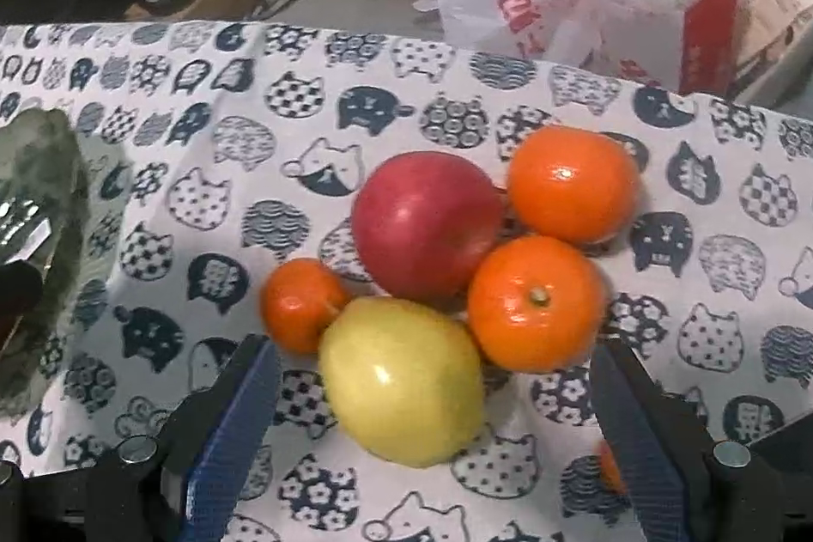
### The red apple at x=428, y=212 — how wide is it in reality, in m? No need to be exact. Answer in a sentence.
The breadth of the red apple at x=428, y=212 is about 0.06 m.

